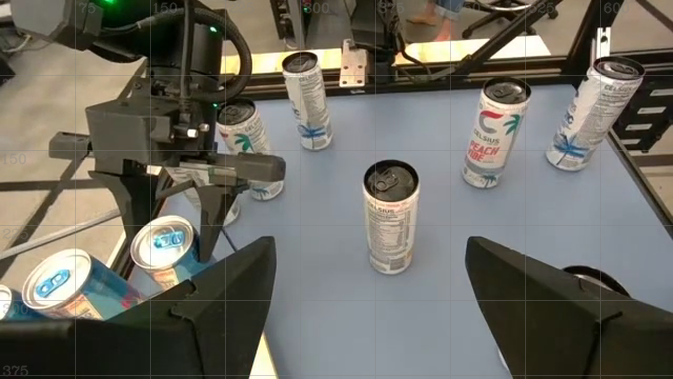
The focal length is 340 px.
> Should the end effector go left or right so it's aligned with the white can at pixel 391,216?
Right.
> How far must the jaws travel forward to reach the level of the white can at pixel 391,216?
0.212 m.
